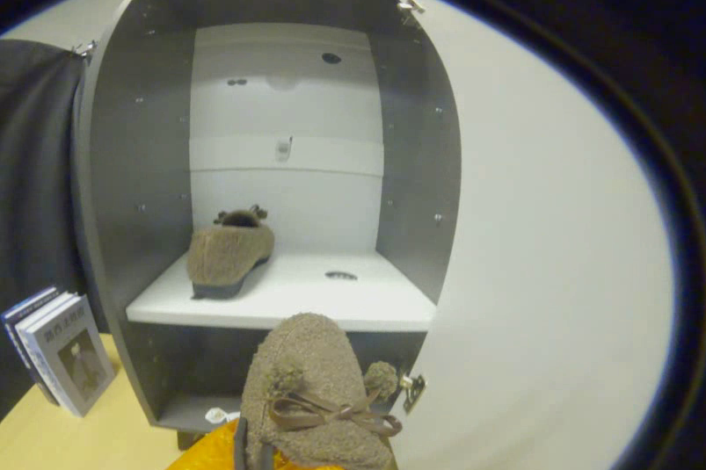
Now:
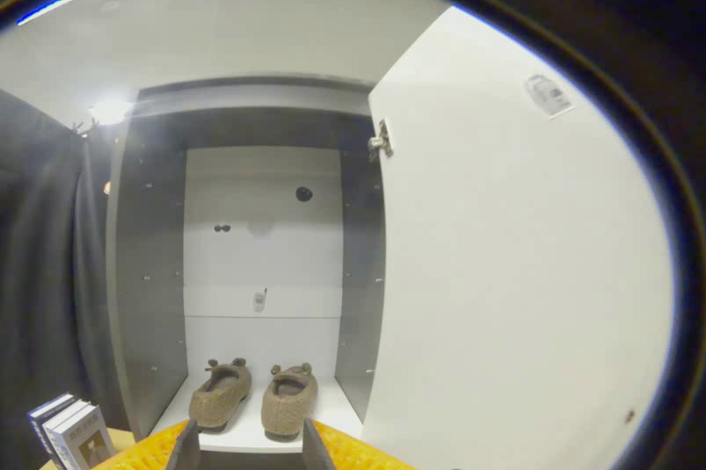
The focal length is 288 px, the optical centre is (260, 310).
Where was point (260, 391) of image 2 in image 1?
[285, 259]
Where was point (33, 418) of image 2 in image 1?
[7, 320]
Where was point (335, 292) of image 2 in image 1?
[375, 149]
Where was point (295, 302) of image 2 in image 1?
[327, 156]
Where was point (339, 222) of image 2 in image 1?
[374, 81]
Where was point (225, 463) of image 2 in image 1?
[238, 359]
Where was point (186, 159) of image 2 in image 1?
[195, 30]
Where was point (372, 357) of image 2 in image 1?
[437, 200]
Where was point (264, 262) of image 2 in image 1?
[287, 111]
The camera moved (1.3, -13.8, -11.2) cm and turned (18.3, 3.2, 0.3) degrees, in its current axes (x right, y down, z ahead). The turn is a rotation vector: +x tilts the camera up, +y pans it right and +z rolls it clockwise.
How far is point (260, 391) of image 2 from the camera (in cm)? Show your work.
Match in image 1: (285, 259)
Lens distortion: too large to triangulate
Depth ≈ 57.0 cm
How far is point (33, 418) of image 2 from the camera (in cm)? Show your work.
Match in image 1: (7, 320)
Lens distortion: too large to triangulate
Depth ≈ 43.7 cm
